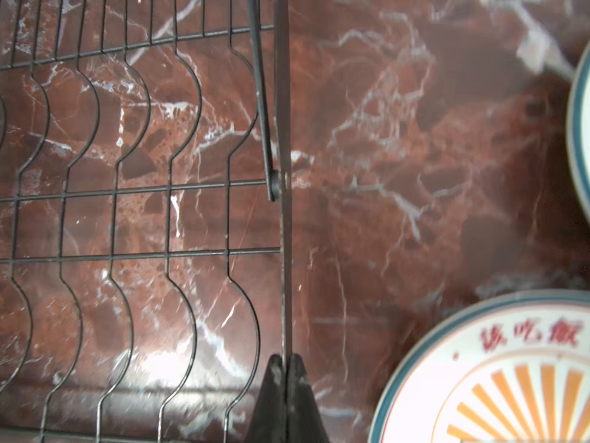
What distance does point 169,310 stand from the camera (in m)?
0.159

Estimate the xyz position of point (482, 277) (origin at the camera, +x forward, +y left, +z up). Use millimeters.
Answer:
(145, -105, -30)

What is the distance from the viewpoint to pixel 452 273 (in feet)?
0.482

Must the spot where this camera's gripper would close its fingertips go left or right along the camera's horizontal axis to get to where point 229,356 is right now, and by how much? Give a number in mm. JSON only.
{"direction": "left", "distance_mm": 37}

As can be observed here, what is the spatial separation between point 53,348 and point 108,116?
0.522 ft

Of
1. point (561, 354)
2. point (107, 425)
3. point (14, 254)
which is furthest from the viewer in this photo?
point (14, 254)

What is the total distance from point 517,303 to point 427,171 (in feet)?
0.252

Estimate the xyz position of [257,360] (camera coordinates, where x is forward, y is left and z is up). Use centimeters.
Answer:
(15.1, 2.3, -7.9)

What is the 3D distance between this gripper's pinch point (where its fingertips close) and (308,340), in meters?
0.058

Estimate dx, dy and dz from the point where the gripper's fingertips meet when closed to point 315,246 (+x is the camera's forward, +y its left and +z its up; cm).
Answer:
(6.1, -1.7, 3.6)

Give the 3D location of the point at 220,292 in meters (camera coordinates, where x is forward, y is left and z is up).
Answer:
(0.157, 0.048, -0.043)

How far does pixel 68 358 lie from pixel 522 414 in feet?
0.893

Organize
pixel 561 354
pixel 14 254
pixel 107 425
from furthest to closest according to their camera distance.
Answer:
1. pixel 14 254
2. pixel 107 425
3. pixel 561 354

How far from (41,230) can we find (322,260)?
0.206 metres

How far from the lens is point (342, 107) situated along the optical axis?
16.5 cm

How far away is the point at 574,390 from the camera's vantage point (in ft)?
0.427

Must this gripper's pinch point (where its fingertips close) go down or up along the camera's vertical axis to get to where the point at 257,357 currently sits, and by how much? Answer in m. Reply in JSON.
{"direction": "down", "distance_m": 0.026}

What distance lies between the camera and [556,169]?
0.148 m

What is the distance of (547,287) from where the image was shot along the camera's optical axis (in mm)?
141

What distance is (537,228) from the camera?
0.478 feet

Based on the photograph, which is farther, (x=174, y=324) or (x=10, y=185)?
(x=10, y=185)

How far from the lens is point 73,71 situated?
188 mm

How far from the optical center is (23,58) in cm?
19.4

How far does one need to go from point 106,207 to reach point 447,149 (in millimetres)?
230

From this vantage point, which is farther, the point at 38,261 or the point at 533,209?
the point at 38,261

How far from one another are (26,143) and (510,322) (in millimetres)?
339
